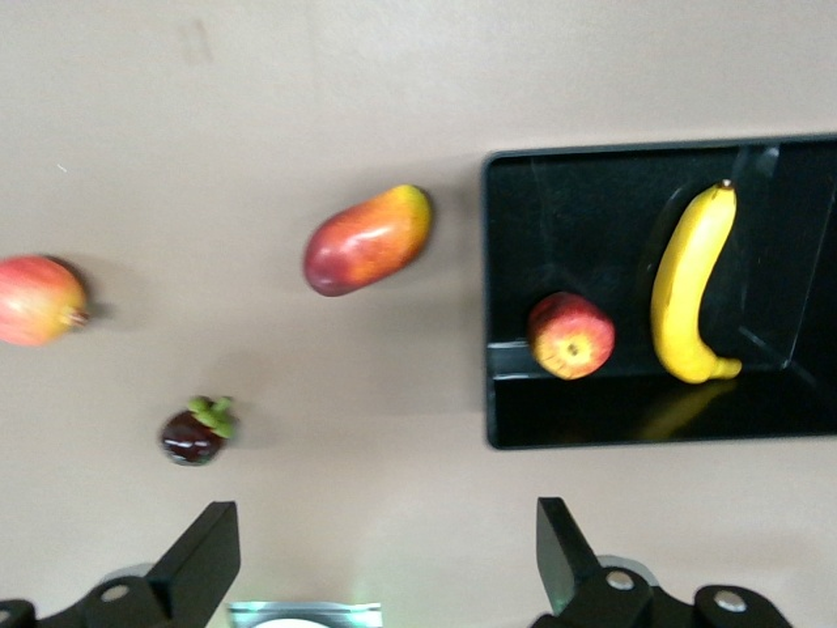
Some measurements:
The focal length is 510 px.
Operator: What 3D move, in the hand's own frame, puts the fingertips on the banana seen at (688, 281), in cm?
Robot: Right 23.9 cm, then up 7.1 cm, then forward 27.7 cm.
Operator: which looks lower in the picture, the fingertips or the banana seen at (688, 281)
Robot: The fingertips.
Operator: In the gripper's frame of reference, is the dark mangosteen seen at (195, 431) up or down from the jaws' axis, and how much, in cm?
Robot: Down 7.6 cm.
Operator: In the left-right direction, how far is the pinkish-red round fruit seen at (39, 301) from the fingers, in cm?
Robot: Left 31.4 cm.
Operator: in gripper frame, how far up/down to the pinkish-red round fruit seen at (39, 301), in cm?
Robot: Up 5.4 cm.
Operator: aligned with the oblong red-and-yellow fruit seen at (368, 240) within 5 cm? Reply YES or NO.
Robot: NO.
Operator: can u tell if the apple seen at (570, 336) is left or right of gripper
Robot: Right.
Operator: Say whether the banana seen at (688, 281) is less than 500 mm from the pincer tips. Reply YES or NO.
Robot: YES.
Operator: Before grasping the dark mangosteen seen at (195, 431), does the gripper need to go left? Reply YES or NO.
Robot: YES.
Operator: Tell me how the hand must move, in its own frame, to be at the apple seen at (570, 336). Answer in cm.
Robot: Right 13.4 cm, then up 2.5 cm, then forward 26.3 cm.
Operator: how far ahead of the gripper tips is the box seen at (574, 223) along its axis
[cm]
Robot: 29.5 cm.
